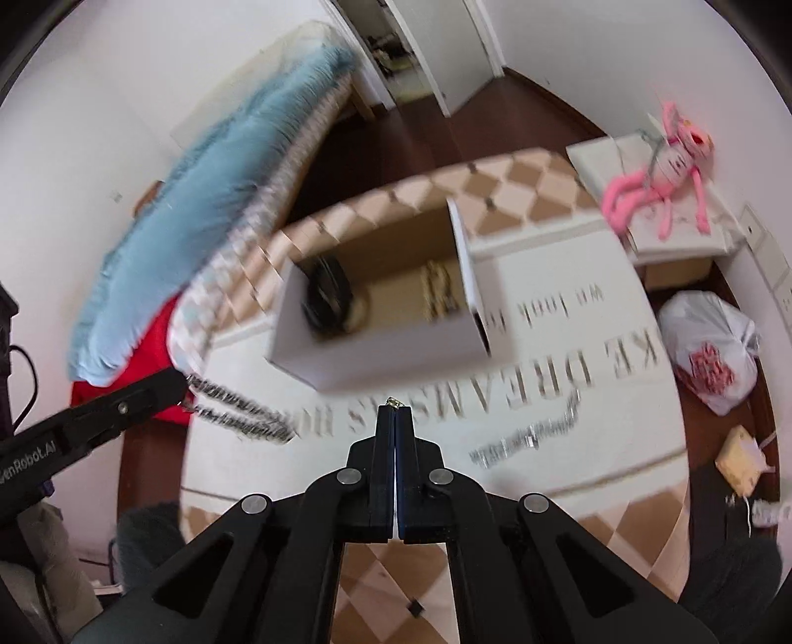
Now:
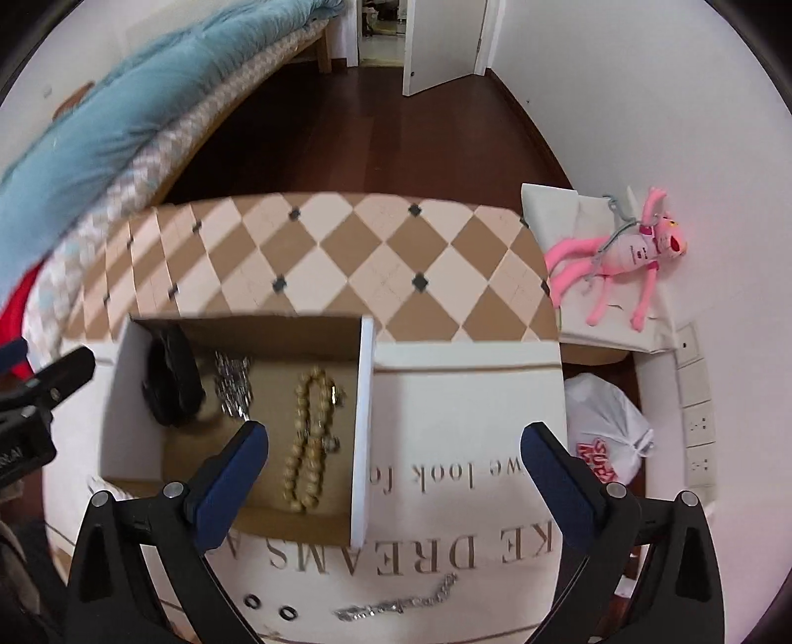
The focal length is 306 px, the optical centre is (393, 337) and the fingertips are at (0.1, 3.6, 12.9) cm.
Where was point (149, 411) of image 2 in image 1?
[308, 328]
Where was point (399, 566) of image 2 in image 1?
[525, 392]
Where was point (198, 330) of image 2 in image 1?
[343, 257]
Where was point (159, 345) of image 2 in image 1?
[317, 270]
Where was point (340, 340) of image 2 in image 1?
[442, 236]
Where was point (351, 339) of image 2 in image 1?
[447, 230]
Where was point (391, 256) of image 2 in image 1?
[465, 198]
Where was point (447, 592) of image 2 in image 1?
[573, 412]
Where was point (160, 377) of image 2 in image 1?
[316, 300]
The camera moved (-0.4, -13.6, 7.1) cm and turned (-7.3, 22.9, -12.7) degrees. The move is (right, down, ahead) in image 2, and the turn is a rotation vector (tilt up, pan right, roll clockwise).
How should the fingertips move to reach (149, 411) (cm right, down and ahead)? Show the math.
In image 1: (308, 328)
Lens distortion: too large to triangulate
Depth by eye ≈ 17.5 cm
Right of the camera ≈ -18.8 cm
Down from the camera ≈ 5.7 cm
Offset = (right, down, depth) - fingertips = (-18.8, 5.7, 17.5) - (0.1, 3.6, 12.9) = (-18.9, 2.1, 4.6) cm
Is that point where the fingertips would close? no
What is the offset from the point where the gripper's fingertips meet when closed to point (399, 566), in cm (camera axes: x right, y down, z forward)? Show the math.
In image 1: (525, 392)
Lens distortion: too large to triangulate
Depth by eye ≈ 16.9 cm
Right of the camera ≈ 0.4 cm
Down from the camera ≈ 16.0 cm
Offset = (right, down, depth) - fingertips = (0.4, 16.0, 16.9) - (0.1, 3.6, 12.9) = (0.3, 12.4, 4.0) cm
Is that point where the fingertips would close? no
